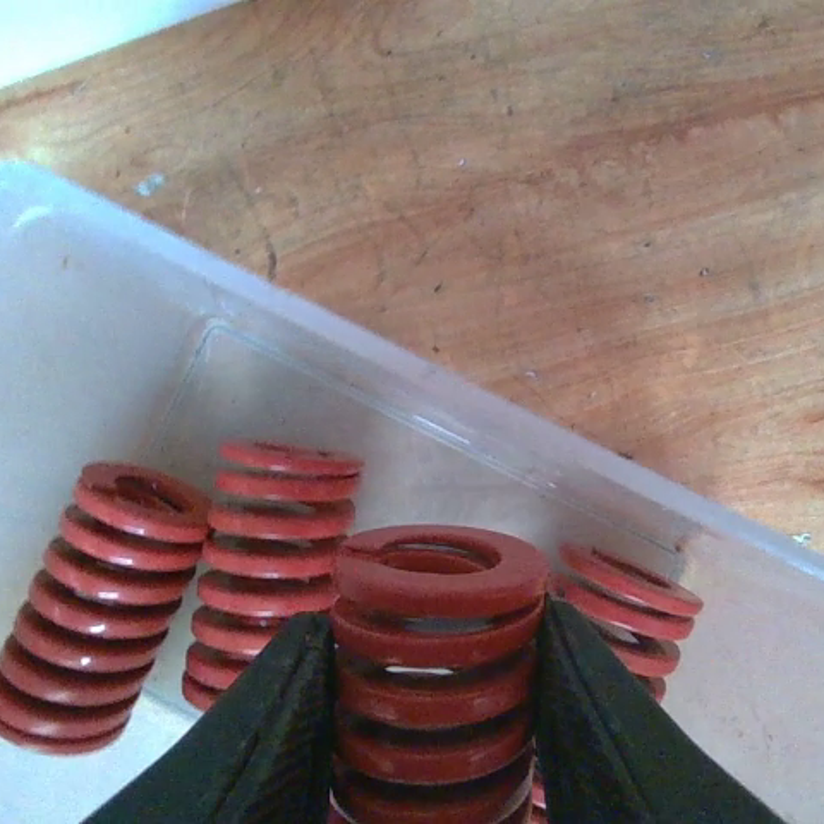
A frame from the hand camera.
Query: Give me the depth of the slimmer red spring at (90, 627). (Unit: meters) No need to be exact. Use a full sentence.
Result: In camera coordinates, the slimmer red spring at (90, 627) has a depth of 0.12 m.
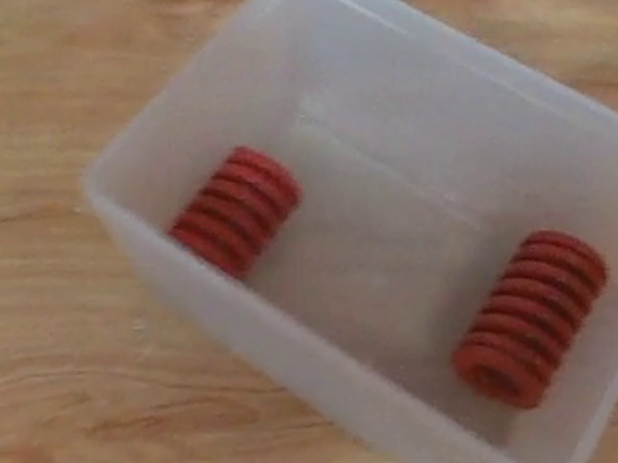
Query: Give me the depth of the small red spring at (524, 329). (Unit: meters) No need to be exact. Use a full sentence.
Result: In camera coordinates, the small red spring at (524, 329) has a depth of 0.24 m.
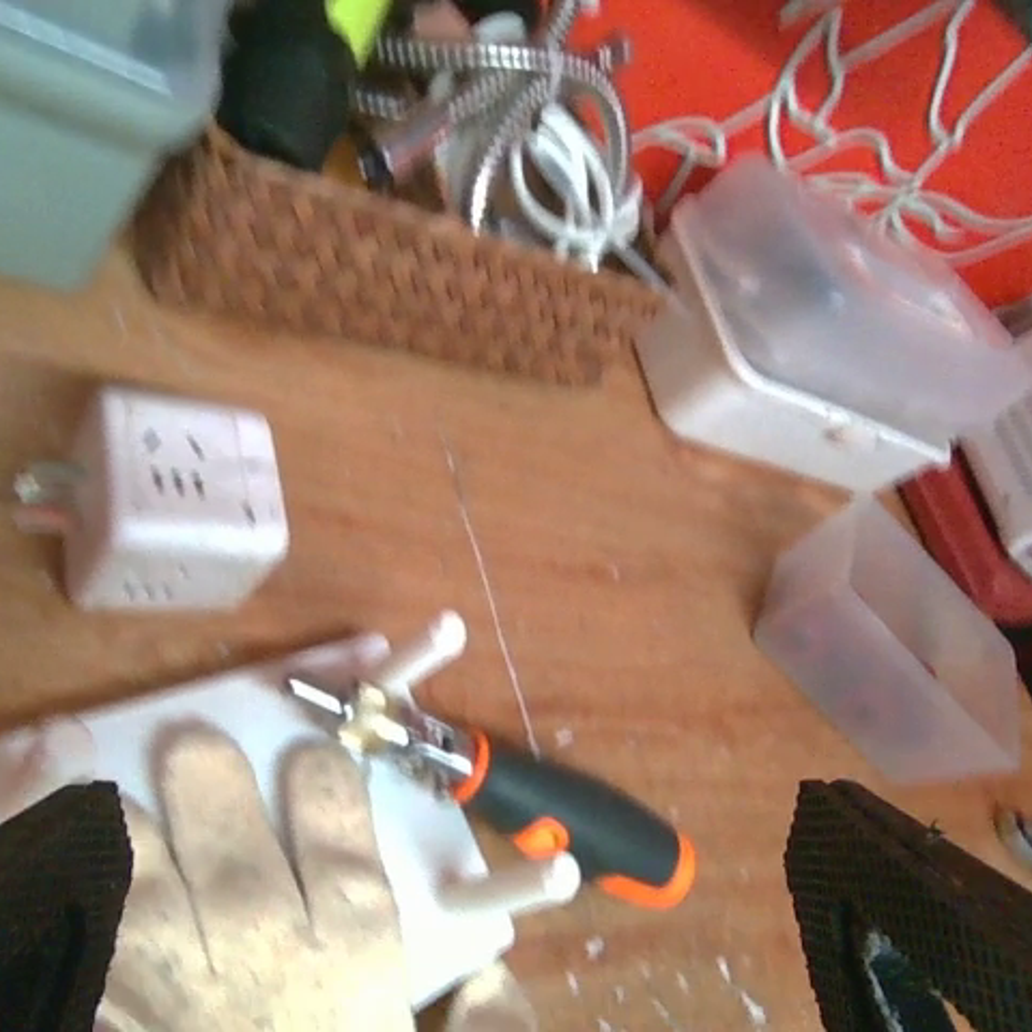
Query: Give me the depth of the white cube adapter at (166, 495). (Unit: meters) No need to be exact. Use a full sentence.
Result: In camera coordinates, the white cube adapter at (166, 495) has a depth of 0.25 m.
